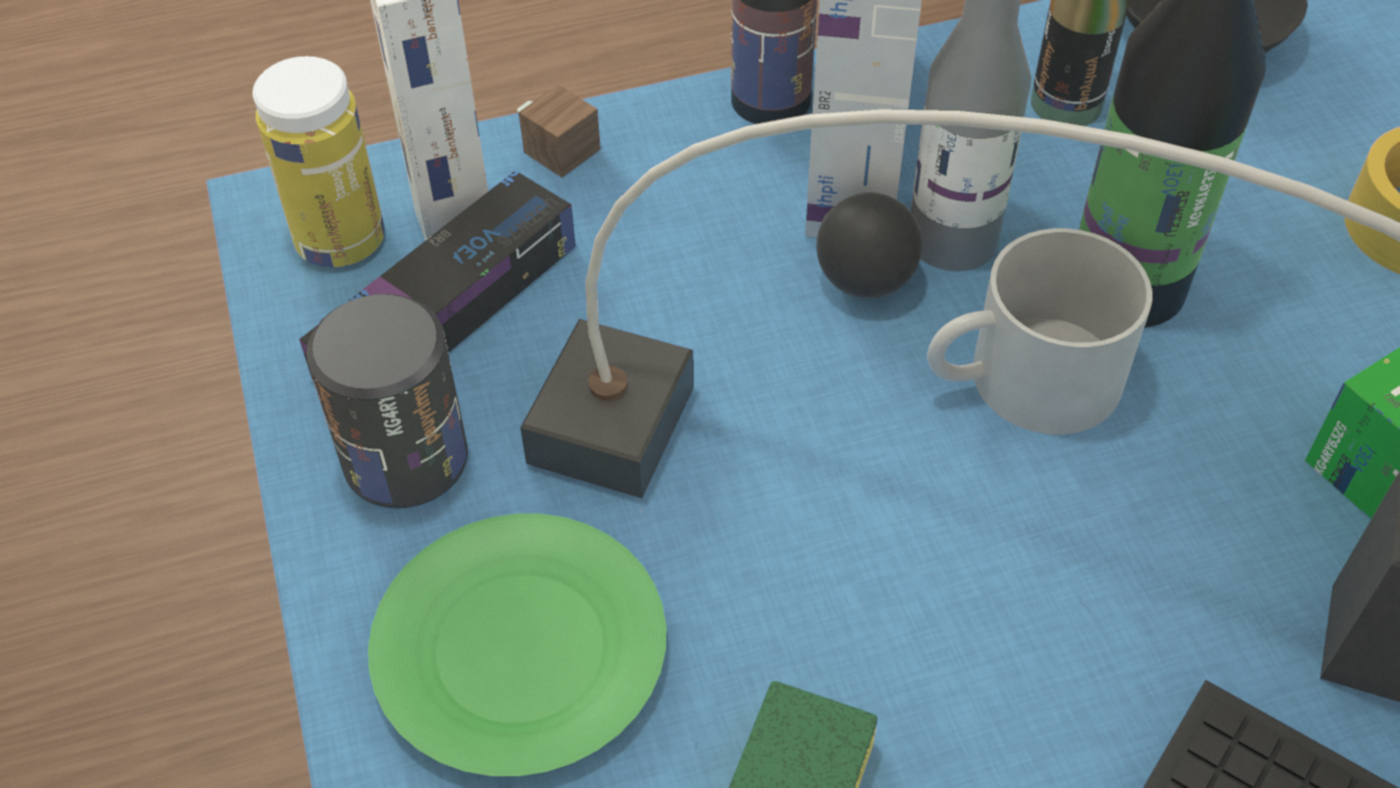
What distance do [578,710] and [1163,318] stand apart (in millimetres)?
446

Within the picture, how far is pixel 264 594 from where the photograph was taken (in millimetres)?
1795

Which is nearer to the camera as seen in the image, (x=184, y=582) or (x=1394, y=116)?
(x=1394, y=116)

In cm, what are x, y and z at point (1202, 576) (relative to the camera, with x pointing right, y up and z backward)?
(28.0, -10.2, -87.9)

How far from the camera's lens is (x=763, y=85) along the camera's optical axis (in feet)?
3.549

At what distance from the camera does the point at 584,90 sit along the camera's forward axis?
2.324 meters

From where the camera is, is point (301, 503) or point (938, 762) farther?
point (301, 503)

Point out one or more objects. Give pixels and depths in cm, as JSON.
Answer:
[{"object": "jar", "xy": [319, 161], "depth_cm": 95.1}, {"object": "ball", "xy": [869, 245], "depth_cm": 95.9}]

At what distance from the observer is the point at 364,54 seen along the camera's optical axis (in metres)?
2.379

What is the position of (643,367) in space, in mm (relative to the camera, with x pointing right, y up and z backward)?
(-33, 16, -924)

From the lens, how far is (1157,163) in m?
0.886

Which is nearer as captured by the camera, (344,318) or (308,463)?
(344,318)

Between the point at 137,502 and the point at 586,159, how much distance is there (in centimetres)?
102.5

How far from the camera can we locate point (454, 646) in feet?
2.793

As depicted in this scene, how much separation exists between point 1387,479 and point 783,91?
0.464 metres

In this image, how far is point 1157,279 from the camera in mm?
956

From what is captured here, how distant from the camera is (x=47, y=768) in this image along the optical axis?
1665mm

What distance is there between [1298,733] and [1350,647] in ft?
0.169
